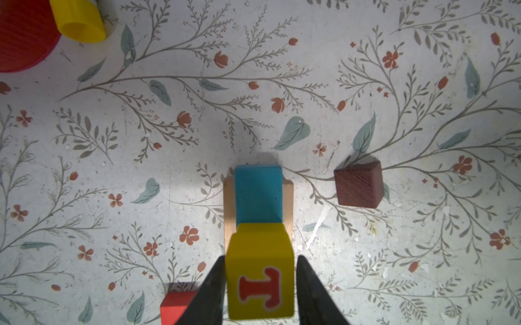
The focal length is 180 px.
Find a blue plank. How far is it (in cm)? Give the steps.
Pixel: (258, 194)
Endpoints: (235, 196), (282, 194)
Apparent size = sqrt((282 - 235)^2 + (196 - 194)^2) = 47 px
Actual size: about 2.9 cm
Distance = focal length * actual size / apparent size = 180 * 2.9 / 47 = 11.1 cm
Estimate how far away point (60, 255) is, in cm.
16.1
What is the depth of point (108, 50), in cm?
14.4
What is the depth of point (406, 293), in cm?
17.0
